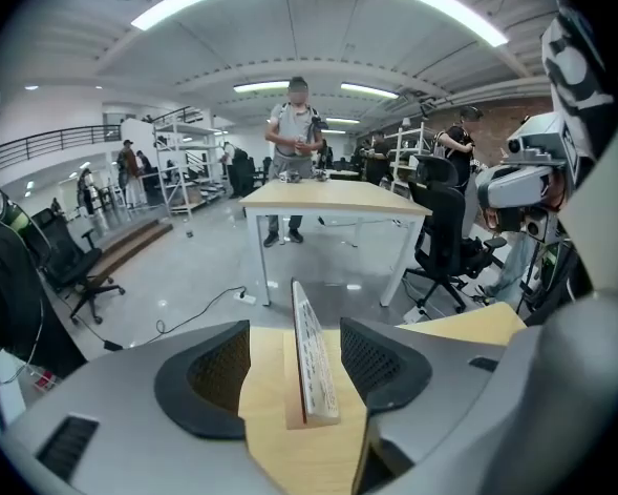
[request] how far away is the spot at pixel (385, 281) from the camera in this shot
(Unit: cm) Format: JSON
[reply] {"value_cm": 139.8}
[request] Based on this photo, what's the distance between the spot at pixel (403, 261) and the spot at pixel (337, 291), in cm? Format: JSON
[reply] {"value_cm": 57.2}
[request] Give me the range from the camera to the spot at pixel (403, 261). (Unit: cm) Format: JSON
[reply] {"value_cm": 91.4}
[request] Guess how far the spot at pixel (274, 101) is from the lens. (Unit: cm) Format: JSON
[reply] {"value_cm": 350.3}
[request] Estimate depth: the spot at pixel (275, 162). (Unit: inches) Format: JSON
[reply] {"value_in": 57.3}
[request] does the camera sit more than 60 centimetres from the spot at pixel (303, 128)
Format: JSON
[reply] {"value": true}
